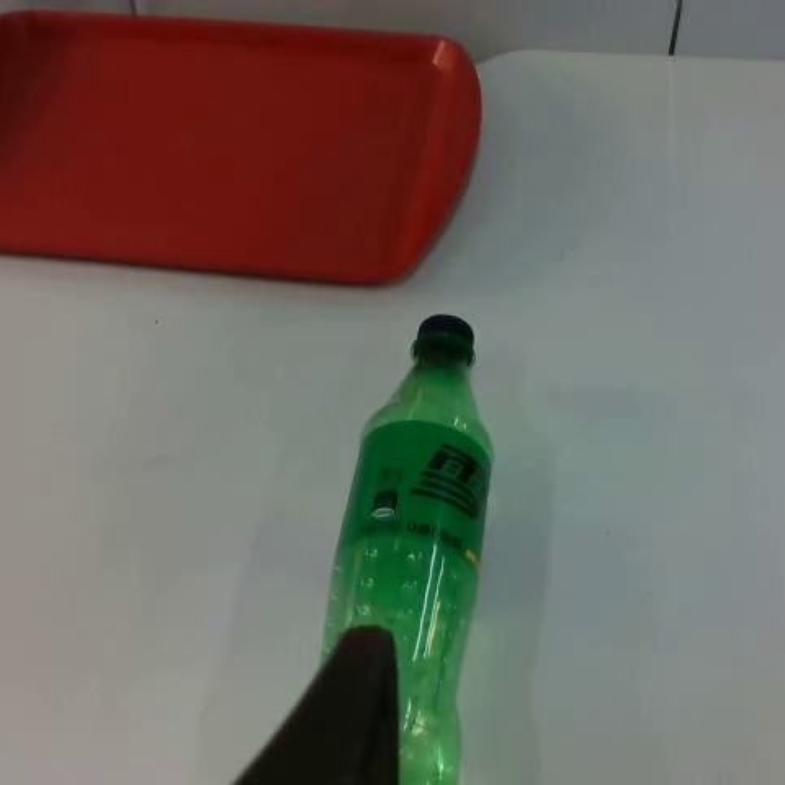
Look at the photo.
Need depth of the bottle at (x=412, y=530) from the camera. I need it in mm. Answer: Around 392 mm.
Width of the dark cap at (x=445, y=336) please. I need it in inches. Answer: About 1.1 in, judging by the image.
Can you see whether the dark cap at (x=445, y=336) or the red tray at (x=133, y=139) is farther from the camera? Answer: I'd go with the red tray.
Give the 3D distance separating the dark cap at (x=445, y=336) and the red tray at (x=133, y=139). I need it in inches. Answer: The distance is about 12.0 in.
